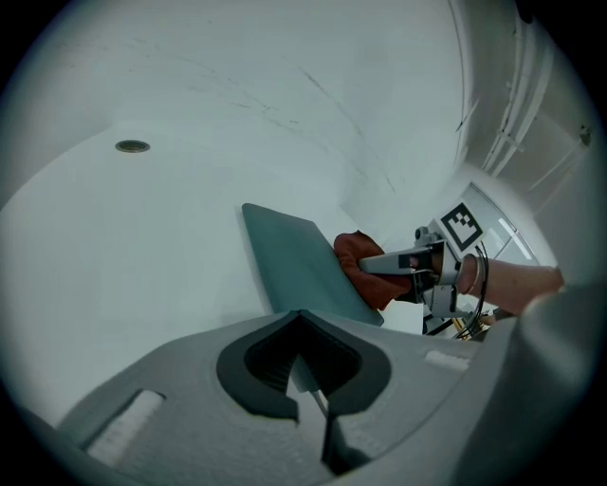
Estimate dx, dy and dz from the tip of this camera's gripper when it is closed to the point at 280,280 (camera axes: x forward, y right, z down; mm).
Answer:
(39, -31, -11)

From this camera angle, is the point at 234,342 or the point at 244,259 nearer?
the point at 234,342

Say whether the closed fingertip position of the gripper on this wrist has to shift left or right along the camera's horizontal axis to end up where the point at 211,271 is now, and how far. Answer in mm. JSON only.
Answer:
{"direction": "left", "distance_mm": 90}

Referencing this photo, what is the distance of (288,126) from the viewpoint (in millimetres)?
351

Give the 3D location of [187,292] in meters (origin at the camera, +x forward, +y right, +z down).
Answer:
(0.090, -0.089, 0.040)

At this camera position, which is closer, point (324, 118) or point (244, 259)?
point (244, 259)

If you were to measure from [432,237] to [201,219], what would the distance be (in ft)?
0.982

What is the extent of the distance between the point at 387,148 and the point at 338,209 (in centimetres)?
41.5

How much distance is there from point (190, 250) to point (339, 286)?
0.178m

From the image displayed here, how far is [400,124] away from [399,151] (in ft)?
0.547

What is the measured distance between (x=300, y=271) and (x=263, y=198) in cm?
17.6

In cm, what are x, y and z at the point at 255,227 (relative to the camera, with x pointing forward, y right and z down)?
(17.1, -5.7, -1.7)

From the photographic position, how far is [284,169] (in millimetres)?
451

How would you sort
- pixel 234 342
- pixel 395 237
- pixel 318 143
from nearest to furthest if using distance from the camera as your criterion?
pixel 234 342, pixel 318 143, pixel 395 237

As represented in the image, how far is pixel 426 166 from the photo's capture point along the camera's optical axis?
91.0 cm

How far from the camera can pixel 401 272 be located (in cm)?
17.1

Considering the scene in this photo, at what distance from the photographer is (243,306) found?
0.369ft

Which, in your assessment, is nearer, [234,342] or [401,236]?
[234,342]

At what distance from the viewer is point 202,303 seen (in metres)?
0.093

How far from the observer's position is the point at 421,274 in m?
0.197

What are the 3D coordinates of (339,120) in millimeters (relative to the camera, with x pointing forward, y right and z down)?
(393, 125, -411)

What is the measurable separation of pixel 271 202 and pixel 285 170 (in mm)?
240

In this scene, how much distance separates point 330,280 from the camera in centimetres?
18.0

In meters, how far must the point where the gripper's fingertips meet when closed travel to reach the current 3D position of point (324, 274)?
0.076

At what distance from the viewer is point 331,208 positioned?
57.9cm

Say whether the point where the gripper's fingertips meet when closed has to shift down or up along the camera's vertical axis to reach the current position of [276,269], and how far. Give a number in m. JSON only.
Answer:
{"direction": "up", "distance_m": 0.023}

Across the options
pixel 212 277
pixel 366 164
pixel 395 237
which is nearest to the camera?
pixel 212 277
